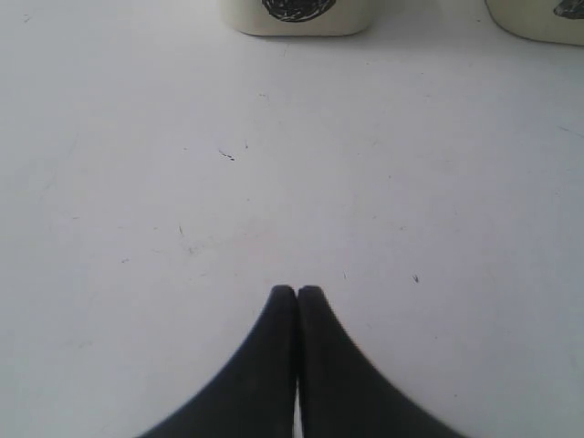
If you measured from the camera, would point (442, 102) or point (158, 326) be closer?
point (158, 326)
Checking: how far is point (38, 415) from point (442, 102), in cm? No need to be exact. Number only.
34
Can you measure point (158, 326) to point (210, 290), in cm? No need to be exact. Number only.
3
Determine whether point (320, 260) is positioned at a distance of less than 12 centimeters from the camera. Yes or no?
no
